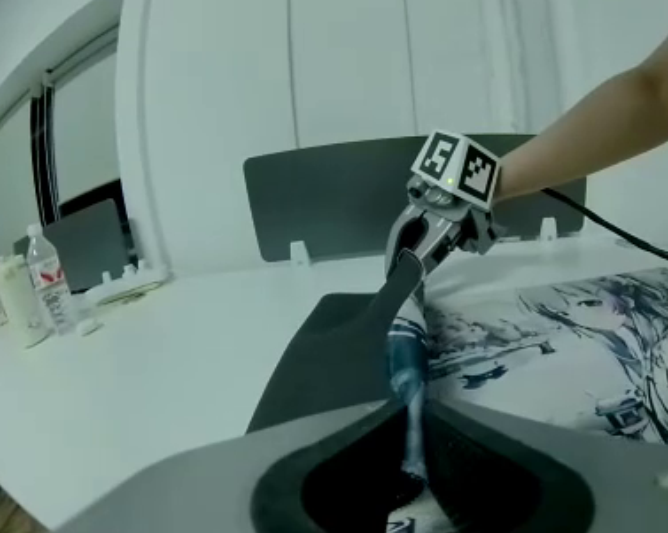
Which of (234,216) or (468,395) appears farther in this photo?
(234,216)

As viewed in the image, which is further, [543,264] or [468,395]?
[543,264]

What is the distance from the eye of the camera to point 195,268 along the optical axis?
0.813 meters

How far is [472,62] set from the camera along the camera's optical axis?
0.531 m

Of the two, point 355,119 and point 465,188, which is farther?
point 355,119

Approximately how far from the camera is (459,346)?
234 mm

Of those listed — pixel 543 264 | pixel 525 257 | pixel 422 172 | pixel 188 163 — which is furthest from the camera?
pixel 188 163

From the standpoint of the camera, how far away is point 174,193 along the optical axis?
754 mm

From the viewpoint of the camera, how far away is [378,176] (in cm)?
54.0

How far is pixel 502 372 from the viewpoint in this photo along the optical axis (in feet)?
0.606

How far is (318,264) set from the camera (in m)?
0.615

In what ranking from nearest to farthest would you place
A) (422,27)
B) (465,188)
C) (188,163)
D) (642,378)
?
1. (642,378)
2. (465,188)
3. (422,27)
4. (188,163)

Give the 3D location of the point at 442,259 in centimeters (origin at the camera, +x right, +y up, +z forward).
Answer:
(12.8, 0.9, 29.9)

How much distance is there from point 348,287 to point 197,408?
11.69 inches

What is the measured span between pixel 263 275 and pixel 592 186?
96.0cm

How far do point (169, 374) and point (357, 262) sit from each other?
402mm

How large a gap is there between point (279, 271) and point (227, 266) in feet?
0.814

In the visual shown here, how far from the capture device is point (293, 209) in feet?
1.940

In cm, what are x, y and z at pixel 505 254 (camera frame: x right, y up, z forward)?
(34.8, 2.8, 46.8)

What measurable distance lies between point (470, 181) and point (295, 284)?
376 millimetres

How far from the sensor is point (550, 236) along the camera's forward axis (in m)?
0.495

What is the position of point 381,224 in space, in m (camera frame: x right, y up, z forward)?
(0.102, 0.094, 0.573)

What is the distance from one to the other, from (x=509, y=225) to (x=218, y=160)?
2.509ft
